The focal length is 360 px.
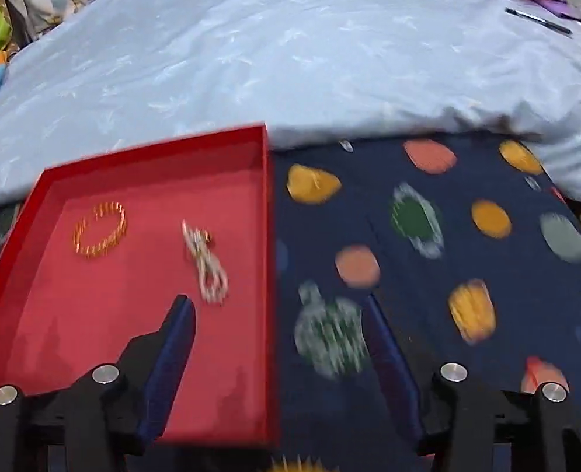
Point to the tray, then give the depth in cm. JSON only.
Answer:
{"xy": [140, 317], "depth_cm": 25.0}

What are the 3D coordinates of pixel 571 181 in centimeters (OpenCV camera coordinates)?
(32.5, -5.6, 32.1)

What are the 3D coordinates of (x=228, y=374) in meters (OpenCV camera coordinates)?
(-0.039, 0.089, 0.218)

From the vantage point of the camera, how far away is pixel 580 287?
21.2 centimetres

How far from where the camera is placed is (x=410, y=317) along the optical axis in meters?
0.23

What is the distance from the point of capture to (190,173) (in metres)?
0.33

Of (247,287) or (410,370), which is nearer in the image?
(410,370)

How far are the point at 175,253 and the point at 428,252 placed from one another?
0.20 meters

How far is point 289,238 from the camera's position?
10.90 inches

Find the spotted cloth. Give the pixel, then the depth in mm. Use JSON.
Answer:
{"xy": [452, 242], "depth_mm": 256}

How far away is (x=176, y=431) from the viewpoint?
196mm

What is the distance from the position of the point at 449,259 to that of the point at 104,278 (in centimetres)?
27.4

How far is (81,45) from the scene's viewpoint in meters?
0.58

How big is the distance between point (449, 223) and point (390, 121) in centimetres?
11.1

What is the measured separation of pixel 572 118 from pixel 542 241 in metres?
0.19

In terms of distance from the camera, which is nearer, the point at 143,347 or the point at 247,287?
the point at 143,347

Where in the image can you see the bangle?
(100, 228)

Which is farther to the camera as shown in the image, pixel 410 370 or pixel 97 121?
pixel 97 121

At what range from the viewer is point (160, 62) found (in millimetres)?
440

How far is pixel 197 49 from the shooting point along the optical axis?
0.45 meters
